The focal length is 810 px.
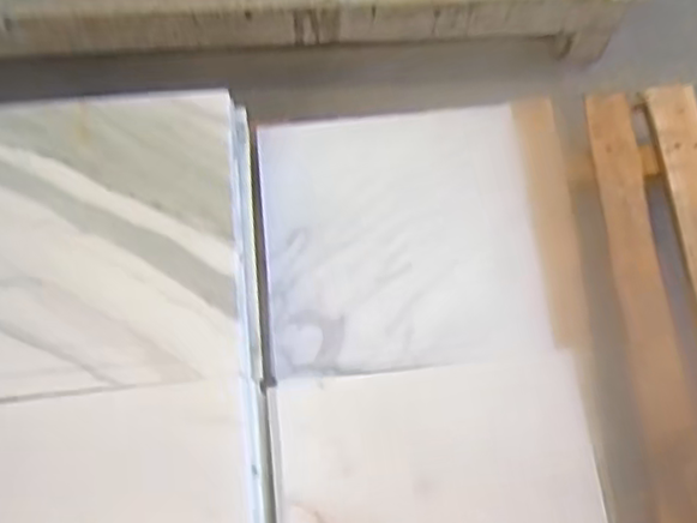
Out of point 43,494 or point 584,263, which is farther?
point 584,263

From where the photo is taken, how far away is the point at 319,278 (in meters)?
0.864

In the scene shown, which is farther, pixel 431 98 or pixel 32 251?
pixel 431 98

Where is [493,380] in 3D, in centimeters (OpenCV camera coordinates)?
(14.0, 11.5, 77.9)

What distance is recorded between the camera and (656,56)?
1120 mm

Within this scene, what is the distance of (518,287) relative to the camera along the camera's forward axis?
0.876 metres

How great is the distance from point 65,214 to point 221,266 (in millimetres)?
161

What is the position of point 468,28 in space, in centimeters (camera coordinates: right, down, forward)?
(14.7, -28.7, 99.2)

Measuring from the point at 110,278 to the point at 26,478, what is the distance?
0.190 m

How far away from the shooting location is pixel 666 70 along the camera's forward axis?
112.0cm

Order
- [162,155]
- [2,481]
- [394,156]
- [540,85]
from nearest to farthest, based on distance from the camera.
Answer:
[2,481], [162,155], [394,156], [540,85]

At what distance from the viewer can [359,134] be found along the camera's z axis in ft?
2.953

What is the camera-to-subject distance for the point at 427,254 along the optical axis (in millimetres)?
879

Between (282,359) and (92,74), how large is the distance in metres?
0.481

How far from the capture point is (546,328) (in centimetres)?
86.4

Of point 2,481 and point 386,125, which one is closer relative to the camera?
point 2,481

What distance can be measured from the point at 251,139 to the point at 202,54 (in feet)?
0.734

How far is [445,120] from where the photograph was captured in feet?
2.995

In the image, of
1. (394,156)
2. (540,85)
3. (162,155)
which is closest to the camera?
(162,155)

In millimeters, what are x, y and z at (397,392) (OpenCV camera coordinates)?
(48, 127, 782)

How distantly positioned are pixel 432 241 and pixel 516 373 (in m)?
0.181

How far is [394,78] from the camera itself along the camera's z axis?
44.00 inches

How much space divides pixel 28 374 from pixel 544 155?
1.921 feet
